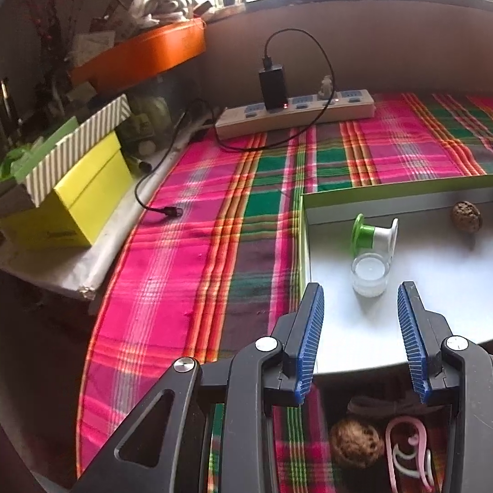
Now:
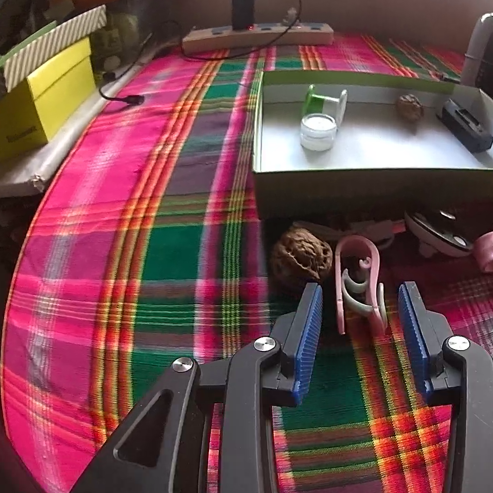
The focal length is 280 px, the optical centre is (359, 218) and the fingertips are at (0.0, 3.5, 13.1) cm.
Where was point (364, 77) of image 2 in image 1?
[414, 184]
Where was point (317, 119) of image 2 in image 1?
[368, 265]
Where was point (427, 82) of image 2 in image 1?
[482, 175]
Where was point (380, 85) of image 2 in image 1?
[432, 191]
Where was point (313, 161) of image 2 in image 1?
[367, 309]
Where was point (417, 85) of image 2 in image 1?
[473, 184]
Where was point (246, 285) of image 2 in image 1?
[311, 449]
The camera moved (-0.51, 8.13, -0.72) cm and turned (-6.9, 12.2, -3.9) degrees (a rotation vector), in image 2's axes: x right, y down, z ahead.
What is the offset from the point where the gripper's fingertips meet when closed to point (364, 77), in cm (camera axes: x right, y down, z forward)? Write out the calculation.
Match in image 1: (414, 184)
Lens distortion: too large to triangulate
Depth by eye ≈ 24.5 cm
Right of the camera ≈ 0.5 cm
Down from the camera ≈ -13.6 cm
Offset = (right, down, depth) - fingertips = (0.5, -13.6, 24.5) - (0.0, 3.5, 13.1) = (0.5, -17.1, 11.4) cm
Would closing now pinch that exact spot? no
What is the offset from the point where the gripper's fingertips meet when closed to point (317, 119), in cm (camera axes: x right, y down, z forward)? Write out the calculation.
Match in image 1: (368, 265)
Lens distortion: small
Corrected for the turn = (368, 265) rotated by (6.9, -12.2, 3.9) degrees = (306, 230)
Disparity in y = 230 - 119 = 111 px
Pixels from centre = 230 - 218 = 12 px
Depth = (focal length · move down - pixels from centre · move ahead) / disparity = (280 · 8.13 - 12 · (-0.72)) / 111 = (2276.4 - (-8.64)) / 111 = 2285.04 / 111 = 20.6 cm
Right of the camera ≈ -3.3 cm
Down from the camera ≈ -7.7 cm
Offset = (right, down, depth) - fingertips = (-3.3, -7.7, 20.6) - (0.0, 3.5, 13.1) = (-3.3, -11.2, 7.5) cm
Would closing now pinch that exact spot? no
